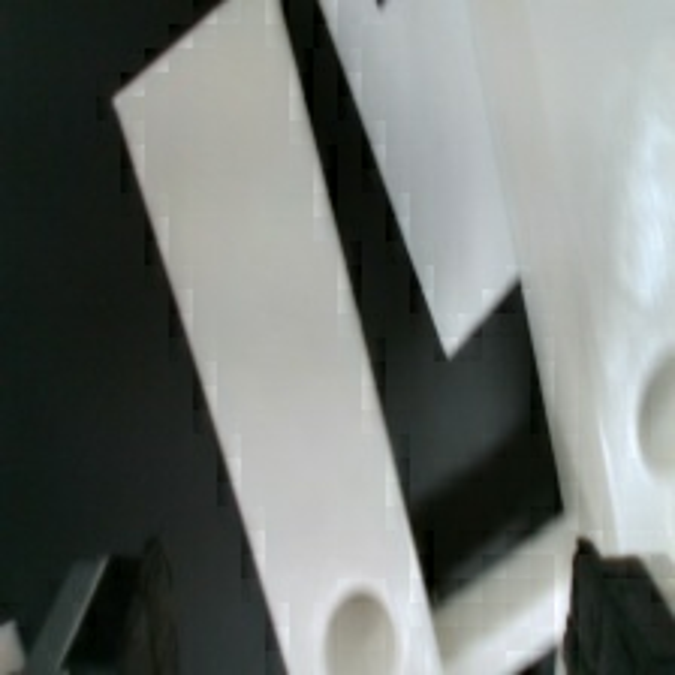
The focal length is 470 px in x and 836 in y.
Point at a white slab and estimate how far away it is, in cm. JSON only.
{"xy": [218, 137], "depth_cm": 9.5}
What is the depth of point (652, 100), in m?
0.121
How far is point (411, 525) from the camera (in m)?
0.140
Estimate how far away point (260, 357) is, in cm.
10.1
